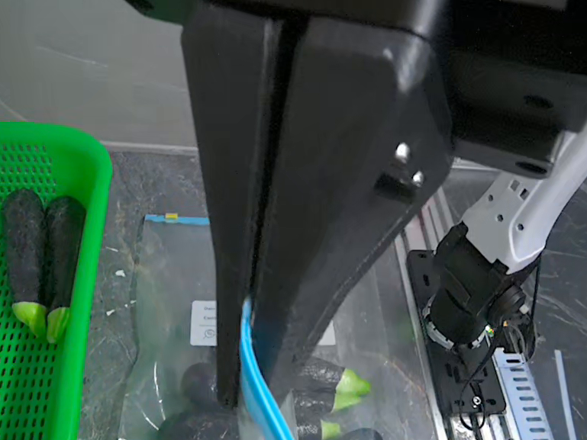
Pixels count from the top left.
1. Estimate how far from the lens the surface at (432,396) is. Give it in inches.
19.9 inches
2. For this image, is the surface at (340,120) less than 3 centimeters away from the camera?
No
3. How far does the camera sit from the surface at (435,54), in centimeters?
8.7 centimeters
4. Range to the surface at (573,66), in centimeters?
8.8 centimeters
